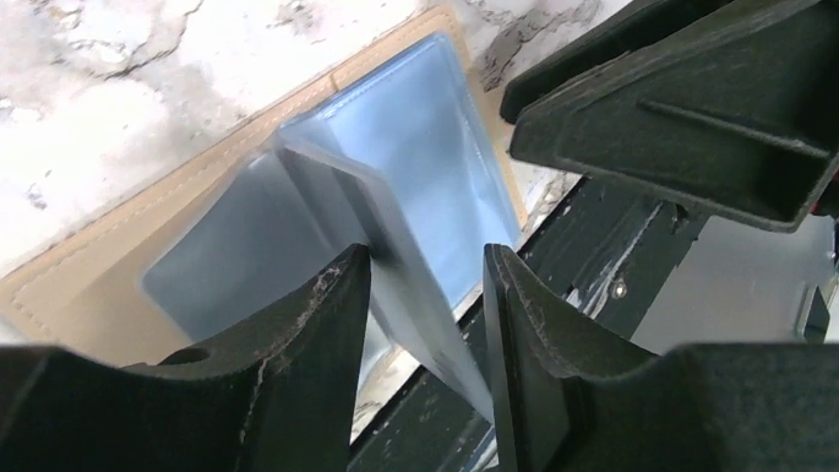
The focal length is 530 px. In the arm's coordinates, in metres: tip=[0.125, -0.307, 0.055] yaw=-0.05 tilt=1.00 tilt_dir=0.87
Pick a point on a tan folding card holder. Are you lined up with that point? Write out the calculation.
Tan folding card holder: pixel (72, 299)
Going straight down, the gripper lands at: (342, 231)
Error right in the picture ≈ -0.077 m
Error up in the picture ≈ -0.006 m
Picture right, in the arm's axes = (cos(yaw), sin(yaw)) = (cos(-0.05), sin(-0.05)) = (0.999, -0.050)
Picture up, in the arm's axes = (-sin(yaw), cos(yaw)) = (0.050, 0.999)
Move = error right · picture right + error up · picture up = -0.077 · (0.999, -0.050) + (-0.006) · (0.050, 0.999) = (-0.077, -0.002) m
New position = tip + move = (0.125, -0.307) + (-0.077, -0.002) = (0.048, -0.309) m
Distance to move = √((-0.077)² + (-0.002)²) = 0.077 m
Lined up (within 0.02 m)? 0.077 ≥ 0.02, so no
